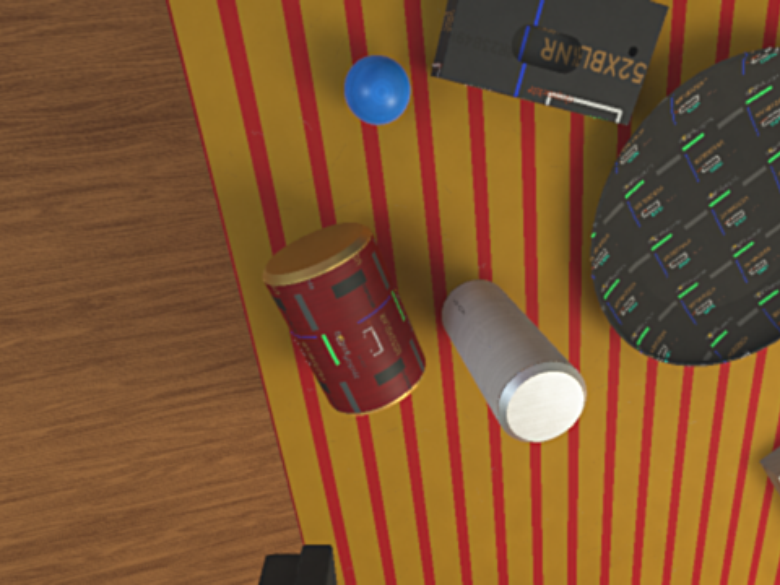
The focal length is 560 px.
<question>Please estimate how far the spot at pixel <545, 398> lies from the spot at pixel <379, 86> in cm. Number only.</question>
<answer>20</answer>
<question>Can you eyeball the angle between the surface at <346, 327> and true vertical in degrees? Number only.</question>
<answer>89</answer>
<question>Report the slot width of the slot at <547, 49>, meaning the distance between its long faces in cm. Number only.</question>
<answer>2</answer>
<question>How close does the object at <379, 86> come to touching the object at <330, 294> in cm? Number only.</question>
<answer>6</answer>
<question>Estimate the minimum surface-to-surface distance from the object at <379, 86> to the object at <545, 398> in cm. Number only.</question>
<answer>13</answer>
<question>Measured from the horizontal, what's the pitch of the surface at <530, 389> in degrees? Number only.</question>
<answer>1</answer>
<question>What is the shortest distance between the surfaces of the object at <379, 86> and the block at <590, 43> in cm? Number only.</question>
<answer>2</answer>
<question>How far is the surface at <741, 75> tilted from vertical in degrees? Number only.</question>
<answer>67</answer>
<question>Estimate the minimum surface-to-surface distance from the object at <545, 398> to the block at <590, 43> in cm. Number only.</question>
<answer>13</answer>
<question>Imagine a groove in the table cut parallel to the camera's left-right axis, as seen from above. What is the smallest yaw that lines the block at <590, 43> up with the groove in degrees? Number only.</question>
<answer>12</answer>
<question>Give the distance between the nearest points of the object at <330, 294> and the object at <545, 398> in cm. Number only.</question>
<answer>2</answer>
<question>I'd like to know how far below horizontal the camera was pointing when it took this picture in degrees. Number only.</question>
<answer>66</answer>
